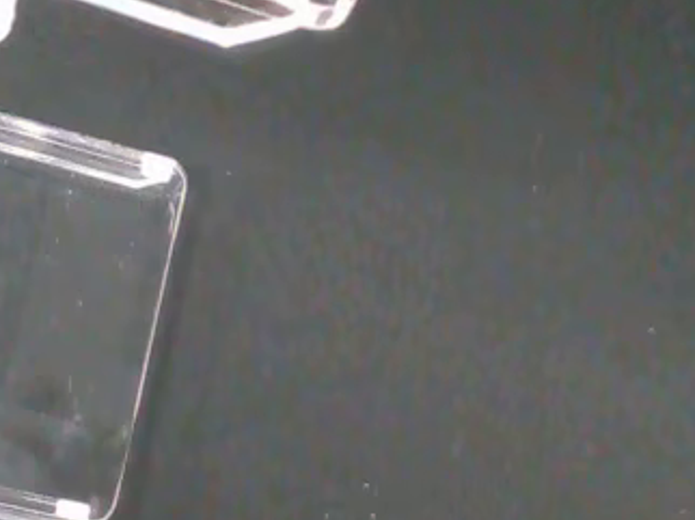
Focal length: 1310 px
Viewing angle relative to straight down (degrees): 32°
